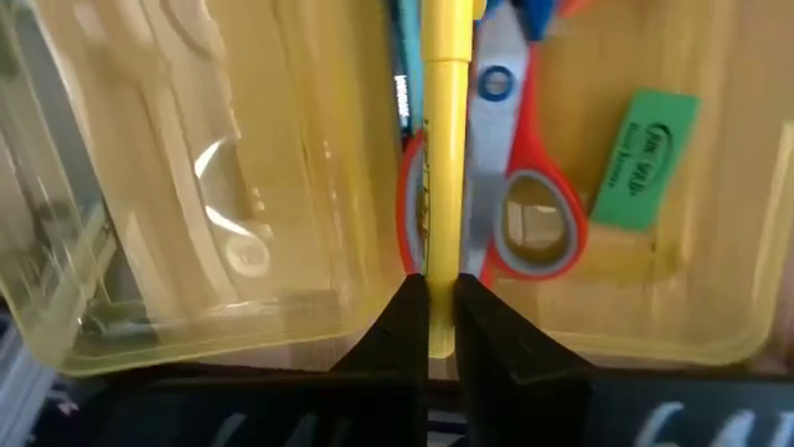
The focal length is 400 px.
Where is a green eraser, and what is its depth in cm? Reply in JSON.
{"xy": [643, 159], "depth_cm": 13.1}
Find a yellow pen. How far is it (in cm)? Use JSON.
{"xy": [446, 113], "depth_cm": 8.8}
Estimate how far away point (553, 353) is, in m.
0.06
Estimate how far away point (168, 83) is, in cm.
18.4
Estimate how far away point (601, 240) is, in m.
0.15
